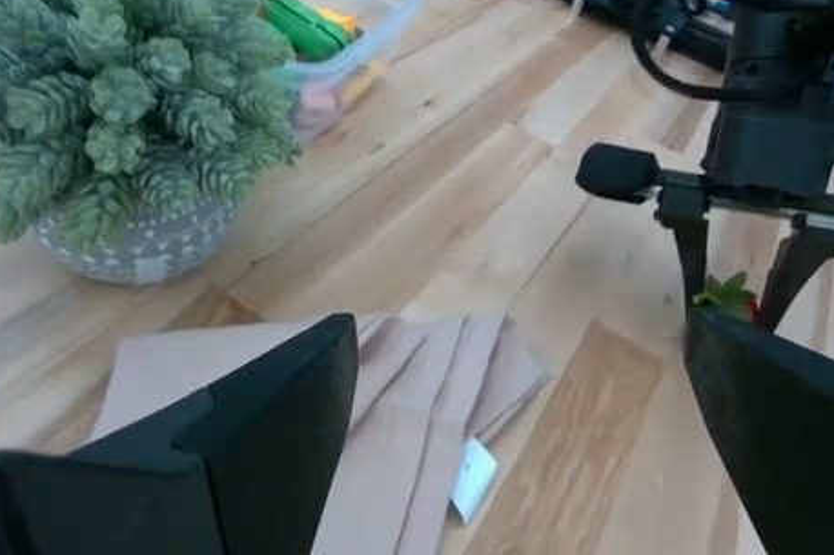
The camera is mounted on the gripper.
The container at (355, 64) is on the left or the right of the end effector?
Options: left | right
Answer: left
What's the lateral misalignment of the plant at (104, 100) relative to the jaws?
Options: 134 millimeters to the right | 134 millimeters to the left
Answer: 134 millimeters to the left
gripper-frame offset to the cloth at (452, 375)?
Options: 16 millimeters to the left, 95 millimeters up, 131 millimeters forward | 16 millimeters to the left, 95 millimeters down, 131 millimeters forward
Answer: 16 millimeters to the left, 95 millimeters down, 131 millimeters forward
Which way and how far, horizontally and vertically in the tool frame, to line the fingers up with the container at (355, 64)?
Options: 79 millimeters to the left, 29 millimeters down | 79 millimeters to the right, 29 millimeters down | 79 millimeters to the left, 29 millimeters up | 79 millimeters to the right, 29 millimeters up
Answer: 79 millimeters to the left, 29 millimeters up
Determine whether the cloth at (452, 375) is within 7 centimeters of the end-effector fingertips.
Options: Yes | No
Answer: No
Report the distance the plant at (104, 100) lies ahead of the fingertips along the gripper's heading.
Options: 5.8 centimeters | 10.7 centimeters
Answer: 10.7 centimeters
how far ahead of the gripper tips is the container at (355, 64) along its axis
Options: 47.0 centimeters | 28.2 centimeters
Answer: 28.2 centimeters
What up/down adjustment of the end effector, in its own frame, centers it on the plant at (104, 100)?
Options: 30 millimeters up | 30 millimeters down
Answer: 30 millimeters up
